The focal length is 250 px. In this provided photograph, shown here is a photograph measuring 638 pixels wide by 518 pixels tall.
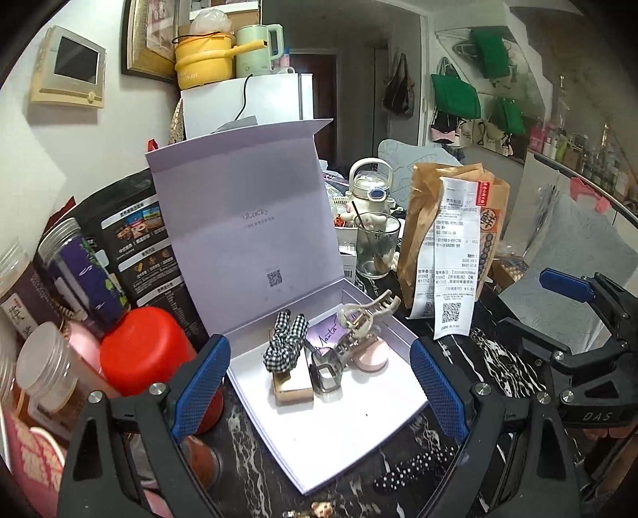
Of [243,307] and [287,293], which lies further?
[287,293]

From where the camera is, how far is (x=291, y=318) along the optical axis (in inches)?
14.05

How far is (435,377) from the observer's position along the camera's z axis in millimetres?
81

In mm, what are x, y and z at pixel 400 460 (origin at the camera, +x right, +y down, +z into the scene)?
(96, 223, 210)

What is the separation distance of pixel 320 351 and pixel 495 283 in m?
1.56

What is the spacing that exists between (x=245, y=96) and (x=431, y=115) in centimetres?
149.3

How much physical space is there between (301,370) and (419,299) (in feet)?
0.66

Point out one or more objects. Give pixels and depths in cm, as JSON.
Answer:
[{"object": "small tan box", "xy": [293, 392], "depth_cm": 25.7}, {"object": "round pink compact", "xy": [370, 354], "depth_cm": 30.8}]

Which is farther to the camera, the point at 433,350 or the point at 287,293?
the point at 287,293

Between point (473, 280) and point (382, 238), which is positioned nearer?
point (473, 280)

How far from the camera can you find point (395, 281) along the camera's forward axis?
0.46m

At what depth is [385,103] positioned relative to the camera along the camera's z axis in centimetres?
176.8

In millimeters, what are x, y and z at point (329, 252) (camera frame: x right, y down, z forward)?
(17, -26, 361)

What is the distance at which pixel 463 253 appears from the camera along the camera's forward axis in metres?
0.32

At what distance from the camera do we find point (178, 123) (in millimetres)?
452

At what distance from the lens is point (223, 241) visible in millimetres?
278

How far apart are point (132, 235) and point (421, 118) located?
1993 mm

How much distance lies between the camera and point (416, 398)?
27.1 centimetres
